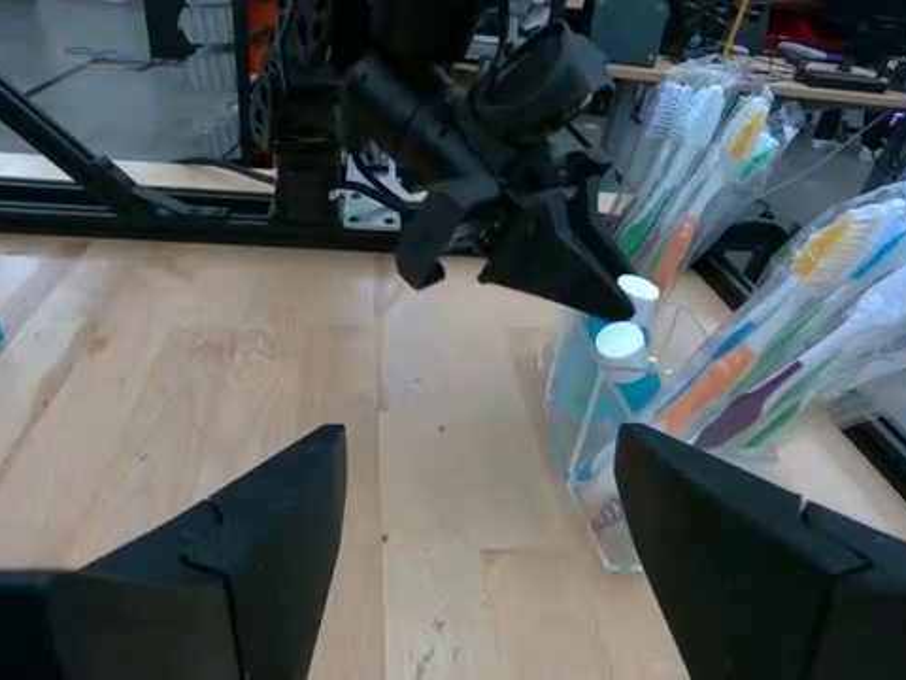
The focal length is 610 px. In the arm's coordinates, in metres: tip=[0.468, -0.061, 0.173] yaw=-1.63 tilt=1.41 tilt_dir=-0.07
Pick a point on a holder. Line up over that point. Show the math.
Holder: at (599, 435)
Going straight down, the gripper lands: below the picture
Error right in the picture ~ 0.086 m
Error up in the picture ~ 0.150 m
Picture right, in the arm's axes = (cos(yaw), sin(yaw)) = (cos(-1.63), sin(-1.63)) = (-0.059, -0.998)
Picture up, in the arm's axes = (-sin(yaw), cos(yaw)) = (0.998, -0.059)
Move = error right * picture right + error up * picture up = 0.086 * (-0.059, -0.998) + 0.150 * (0.998, -0.059) = (0.145, -0.095) m
Goal = tip + move = (0.468, -0.061) + (0.145, -0.095) = (0.613, -0.156) m
Distance to move = sqrt(0.145**2 + (-0.095)**2) = 0.173 m
Lined up before moving (within 0.02 m)? 0.173 >= 0.02, so no
